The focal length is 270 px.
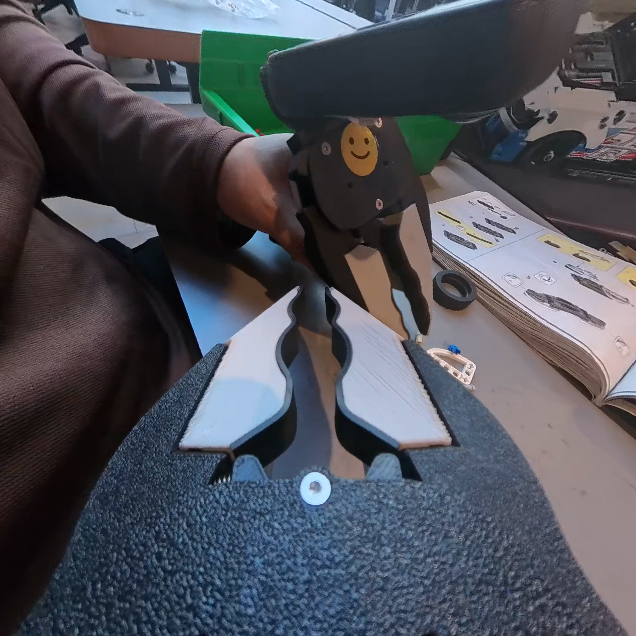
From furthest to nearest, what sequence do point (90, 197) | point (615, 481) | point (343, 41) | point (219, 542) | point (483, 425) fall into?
1. point (90, 197)
2. point (615, 481)
3. point (343, 41)
4. point (483, 425)
5. point (219, 542)

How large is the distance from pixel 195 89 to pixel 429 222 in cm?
53.2

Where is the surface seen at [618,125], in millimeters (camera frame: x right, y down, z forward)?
(350, -225, 310)

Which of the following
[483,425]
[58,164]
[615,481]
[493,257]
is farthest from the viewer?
[493,257]

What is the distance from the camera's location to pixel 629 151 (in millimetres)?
309

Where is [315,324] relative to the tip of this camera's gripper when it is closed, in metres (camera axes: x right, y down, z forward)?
(-0.002, 0.019, 0.070)

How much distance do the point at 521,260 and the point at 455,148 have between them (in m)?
0.31

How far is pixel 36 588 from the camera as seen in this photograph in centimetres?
12.0

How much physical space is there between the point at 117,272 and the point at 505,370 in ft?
1.06

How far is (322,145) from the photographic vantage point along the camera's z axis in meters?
0.13

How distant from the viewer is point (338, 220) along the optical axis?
0.14m

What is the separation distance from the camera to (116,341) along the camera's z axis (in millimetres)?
162

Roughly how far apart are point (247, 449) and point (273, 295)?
0.18m

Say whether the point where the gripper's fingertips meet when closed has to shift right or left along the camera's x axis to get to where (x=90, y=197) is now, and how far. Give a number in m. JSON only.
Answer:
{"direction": "left", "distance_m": 0.197}

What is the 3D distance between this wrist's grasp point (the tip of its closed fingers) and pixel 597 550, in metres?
0.23

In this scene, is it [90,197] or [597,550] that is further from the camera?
[90,197]

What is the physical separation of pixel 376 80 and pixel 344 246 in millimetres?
72

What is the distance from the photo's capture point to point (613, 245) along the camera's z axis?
0.34m

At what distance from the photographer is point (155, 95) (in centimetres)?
196.5

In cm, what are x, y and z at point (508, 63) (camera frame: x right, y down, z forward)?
(4.8, -6.4, 6.7)

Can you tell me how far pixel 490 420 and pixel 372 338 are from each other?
43 mm

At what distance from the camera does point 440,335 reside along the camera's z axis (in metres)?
0.24

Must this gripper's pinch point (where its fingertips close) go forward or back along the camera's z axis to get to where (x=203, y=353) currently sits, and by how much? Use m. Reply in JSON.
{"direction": "forward", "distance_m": 0.039}

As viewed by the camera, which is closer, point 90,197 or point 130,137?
point 130,137

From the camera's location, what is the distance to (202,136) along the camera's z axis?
180 millimetres

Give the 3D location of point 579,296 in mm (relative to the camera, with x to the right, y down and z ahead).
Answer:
(250, -20, 254)

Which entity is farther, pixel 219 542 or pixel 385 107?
pixel 385 107
